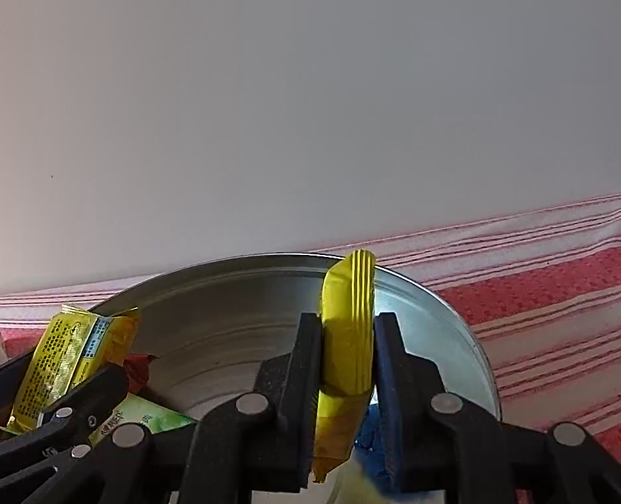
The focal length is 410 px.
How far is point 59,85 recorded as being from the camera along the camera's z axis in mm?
348

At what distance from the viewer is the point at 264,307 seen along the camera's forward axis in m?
0.286

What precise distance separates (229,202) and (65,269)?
0.818ft

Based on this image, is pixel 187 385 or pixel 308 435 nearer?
pixel 308 435

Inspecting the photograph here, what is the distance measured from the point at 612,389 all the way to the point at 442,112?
0.289m

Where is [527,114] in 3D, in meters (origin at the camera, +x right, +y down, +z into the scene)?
(0.222, -0.139, 0.358)

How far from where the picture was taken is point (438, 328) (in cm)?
20.6

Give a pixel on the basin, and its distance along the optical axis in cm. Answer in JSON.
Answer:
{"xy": [240, 281], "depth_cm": 28.4}

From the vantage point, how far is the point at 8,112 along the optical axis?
1.178 ft

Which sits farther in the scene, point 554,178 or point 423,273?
point 554,178

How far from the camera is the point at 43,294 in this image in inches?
17.41

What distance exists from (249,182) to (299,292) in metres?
0.163

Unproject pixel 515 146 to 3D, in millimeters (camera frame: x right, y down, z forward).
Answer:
(213, -108, 375)

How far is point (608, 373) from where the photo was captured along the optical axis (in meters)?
0.193

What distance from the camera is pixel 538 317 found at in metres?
0.258

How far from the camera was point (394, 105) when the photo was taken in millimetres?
360

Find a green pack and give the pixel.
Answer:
[148,420]

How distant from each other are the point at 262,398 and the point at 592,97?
0.457 m

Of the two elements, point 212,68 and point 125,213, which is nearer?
point 212,68
